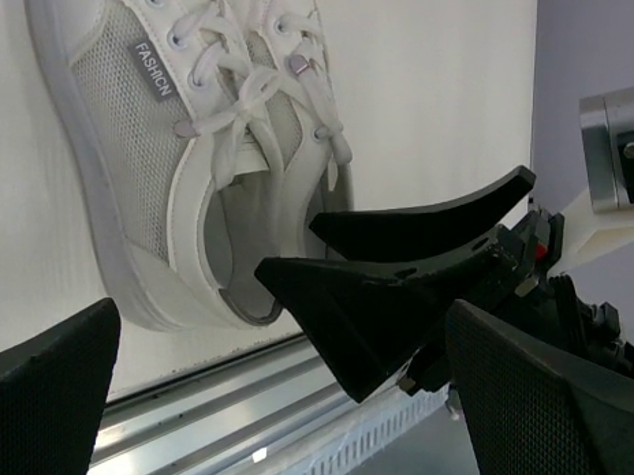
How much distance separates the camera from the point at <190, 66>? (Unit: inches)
9.3 in, roughly.
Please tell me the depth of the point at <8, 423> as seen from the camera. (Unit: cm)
Roughly 8.8 cm from the viewpoint.
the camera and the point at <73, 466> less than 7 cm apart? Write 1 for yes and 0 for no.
0
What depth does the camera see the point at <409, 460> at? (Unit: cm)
I'd say 55.1 cm.
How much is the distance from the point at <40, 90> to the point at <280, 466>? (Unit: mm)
It's about 302 mm.
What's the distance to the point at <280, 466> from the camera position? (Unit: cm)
The camera is 39.7 cm from the point at <280, 466>.
